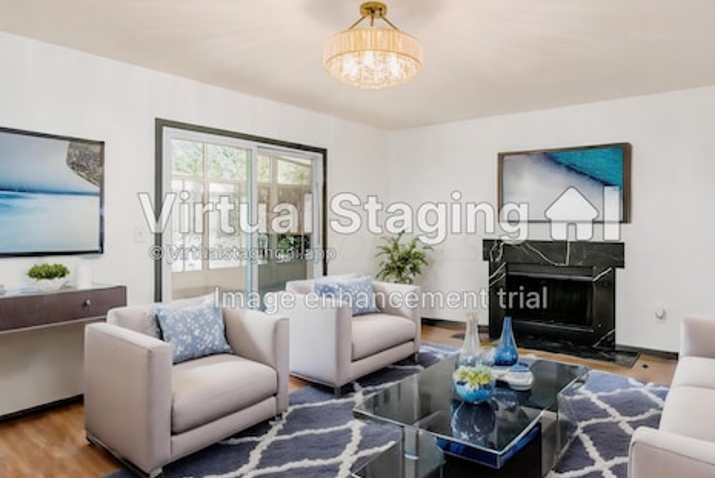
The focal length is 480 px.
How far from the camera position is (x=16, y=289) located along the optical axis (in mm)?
3175

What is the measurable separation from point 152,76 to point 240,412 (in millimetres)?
2795

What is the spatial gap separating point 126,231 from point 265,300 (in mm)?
1268

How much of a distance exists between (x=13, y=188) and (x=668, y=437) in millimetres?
3818

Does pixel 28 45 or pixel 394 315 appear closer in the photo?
pixel 28 45

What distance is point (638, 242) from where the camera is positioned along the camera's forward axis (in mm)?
4519

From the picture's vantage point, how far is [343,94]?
15.1ft

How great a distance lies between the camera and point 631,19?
280 cm

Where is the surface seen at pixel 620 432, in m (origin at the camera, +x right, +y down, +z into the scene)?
(1.59, 1.17, 2.77)

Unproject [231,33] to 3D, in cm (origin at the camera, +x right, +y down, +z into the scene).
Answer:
(-81, -133, 315)

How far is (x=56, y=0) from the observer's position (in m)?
2.77

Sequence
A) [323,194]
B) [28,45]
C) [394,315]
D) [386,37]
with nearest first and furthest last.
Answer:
1. [386,37]
2. [28,45]
3. [394,315]
4. [323,194]

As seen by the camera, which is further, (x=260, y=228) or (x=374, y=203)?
(x=374, y=203)

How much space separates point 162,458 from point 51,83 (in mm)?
2650

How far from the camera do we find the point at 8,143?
127 inches

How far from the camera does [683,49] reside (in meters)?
3.27

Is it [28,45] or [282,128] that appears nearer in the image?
[28,45]

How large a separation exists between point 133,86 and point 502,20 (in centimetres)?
282

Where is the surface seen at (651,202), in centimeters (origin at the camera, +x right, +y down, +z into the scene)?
(284, -36, 445)

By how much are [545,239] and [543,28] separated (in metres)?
2.63

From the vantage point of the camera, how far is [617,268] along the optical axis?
462 centimetres

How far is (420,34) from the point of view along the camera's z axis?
3.12 m

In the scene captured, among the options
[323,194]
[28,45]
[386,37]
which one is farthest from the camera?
[323,194]
